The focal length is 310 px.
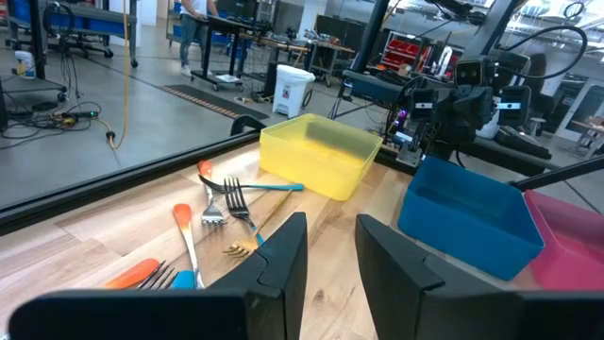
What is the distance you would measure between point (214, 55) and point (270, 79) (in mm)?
1392

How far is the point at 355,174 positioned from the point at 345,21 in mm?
4661

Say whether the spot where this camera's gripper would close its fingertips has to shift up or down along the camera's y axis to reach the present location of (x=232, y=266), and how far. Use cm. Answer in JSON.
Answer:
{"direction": "down", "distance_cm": 7.8}

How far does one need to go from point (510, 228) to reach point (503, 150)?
551 mm

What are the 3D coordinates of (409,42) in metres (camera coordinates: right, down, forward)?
(1.320, -1.642, 3.843)

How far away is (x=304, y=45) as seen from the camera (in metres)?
4.653

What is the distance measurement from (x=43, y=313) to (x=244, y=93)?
504.3 centimetres

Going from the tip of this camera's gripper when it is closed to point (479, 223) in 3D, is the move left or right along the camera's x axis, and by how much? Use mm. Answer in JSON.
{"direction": "right", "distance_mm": 223}

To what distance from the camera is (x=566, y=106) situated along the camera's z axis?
154.88 inches

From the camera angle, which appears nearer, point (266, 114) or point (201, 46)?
point (266, 114)

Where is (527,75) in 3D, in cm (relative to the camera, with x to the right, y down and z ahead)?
(40.1, -17.7, 54.6)

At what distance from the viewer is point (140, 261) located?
293 mm

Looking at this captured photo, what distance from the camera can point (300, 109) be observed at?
434.9 centimetres

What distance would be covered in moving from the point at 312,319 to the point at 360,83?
1014 mm

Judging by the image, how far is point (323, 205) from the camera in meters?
0.477

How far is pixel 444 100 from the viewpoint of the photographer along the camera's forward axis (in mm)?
508

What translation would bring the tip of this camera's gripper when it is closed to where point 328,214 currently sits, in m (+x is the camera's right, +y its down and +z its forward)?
(0.026, 0.043, 0.346)

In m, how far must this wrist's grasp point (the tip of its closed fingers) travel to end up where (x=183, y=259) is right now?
0.250

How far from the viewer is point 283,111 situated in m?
4.341

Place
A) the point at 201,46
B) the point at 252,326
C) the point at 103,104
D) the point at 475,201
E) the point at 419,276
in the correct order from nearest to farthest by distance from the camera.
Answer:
1. the point at 252,326
2. the point at 419,276
3. the point at 475,201
4. the point at 103,104
5. the point at 201,46

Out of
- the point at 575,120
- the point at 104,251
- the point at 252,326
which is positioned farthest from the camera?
the point at 575,120

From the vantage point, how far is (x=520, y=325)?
0.121ft

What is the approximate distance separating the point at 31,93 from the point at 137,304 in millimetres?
3617

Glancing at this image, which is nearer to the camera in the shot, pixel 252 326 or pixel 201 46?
pixel 252 326

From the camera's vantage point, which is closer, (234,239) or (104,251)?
(104,251)

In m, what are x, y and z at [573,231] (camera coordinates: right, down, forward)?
(0.537, 0.118, 0.604)

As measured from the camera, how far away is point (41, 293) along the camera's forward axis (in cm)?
24.0
